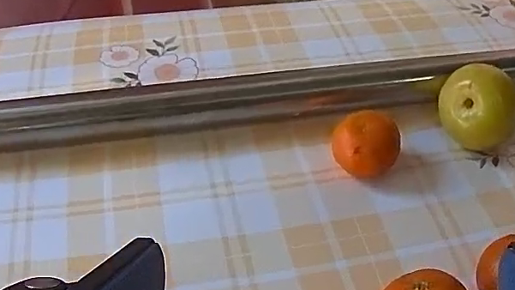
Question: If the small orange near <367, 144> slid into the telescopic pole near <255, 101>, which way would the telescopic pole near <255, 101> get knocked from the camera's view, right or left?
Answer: left

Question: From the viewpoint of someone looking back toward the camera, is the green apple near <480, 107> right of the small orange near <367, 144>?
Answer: no

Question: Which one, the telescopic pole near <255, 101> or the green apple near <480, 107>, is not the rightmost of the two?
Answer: the telescopic pole

